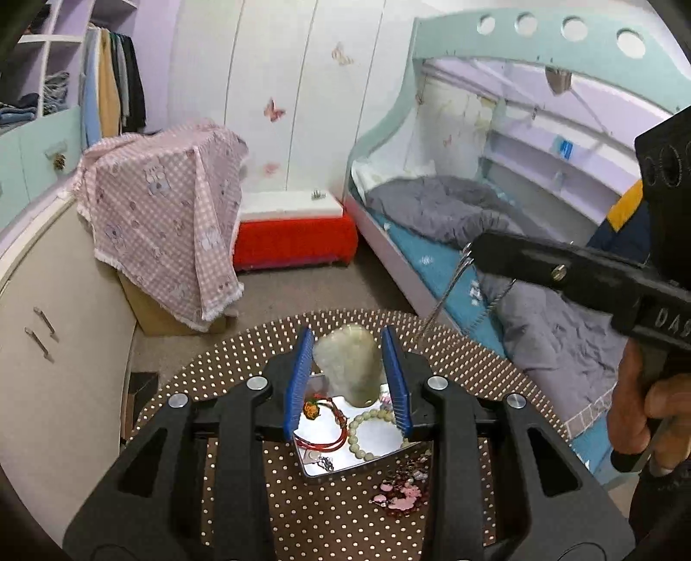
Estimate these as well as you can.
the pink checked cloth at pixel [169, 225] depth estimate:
73 centimetres
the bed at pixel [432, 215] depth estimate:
124 centimetres
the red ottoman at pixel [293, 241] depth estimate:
141 centimetres
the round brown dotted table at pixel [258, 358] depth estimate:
30 centimetres
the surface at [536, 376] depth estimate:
55 centimetres
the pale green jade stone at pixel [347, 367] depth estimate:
11 centimetres
